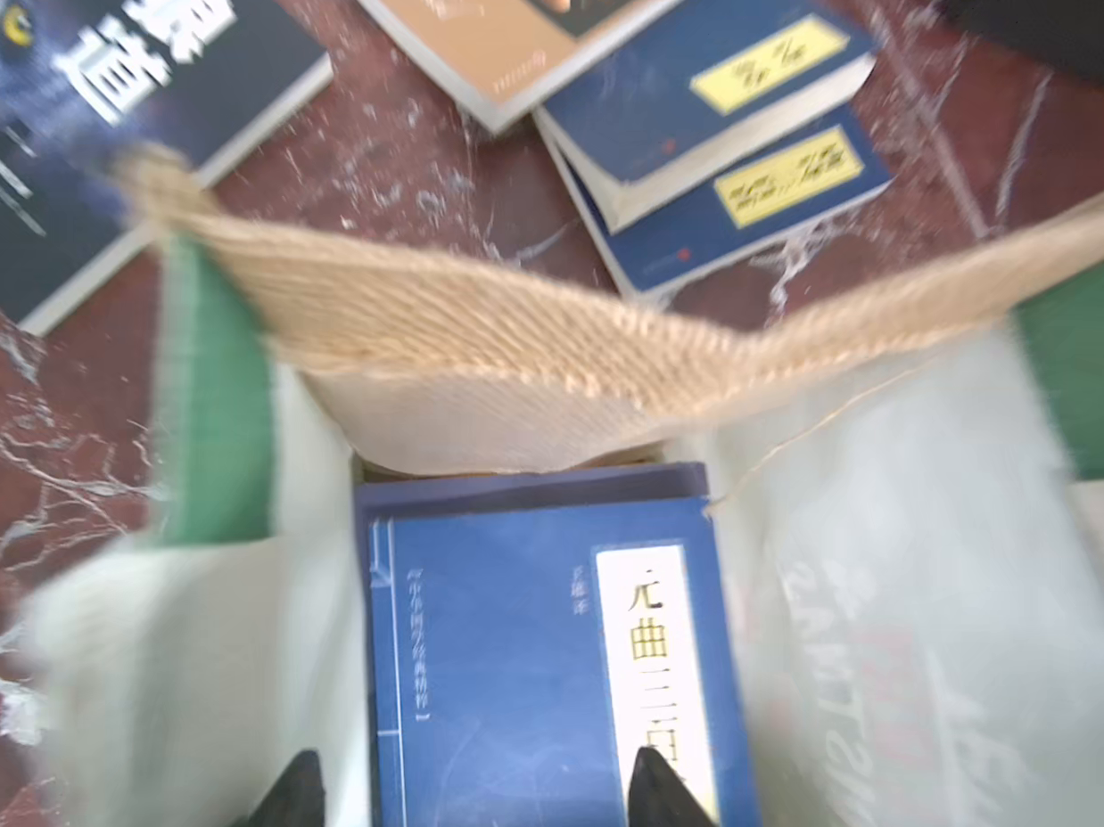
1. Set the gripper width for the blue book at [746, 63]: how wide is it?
Around 94 millimetres, I'd say.
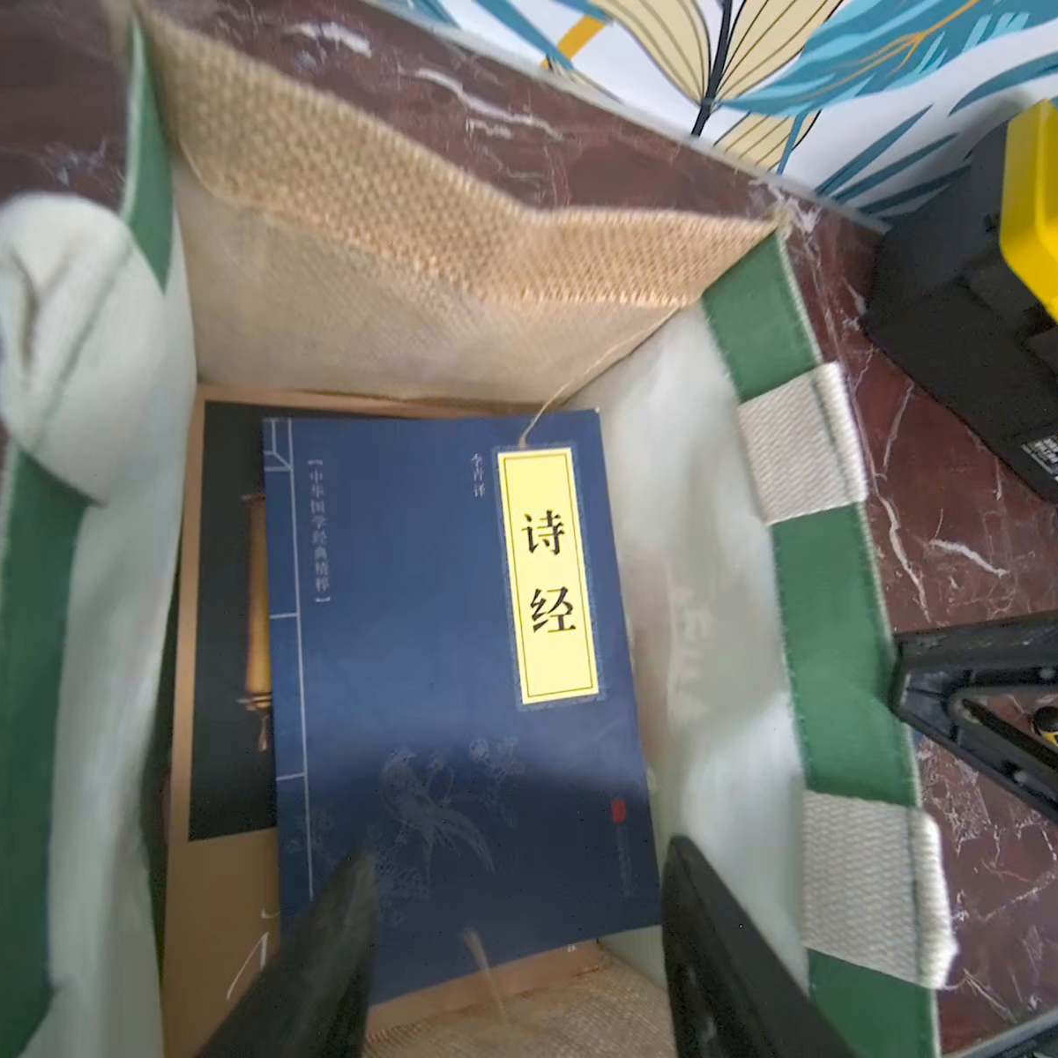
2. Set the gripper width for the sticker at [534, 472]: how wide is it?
Around 31 millimetres, I'd say.
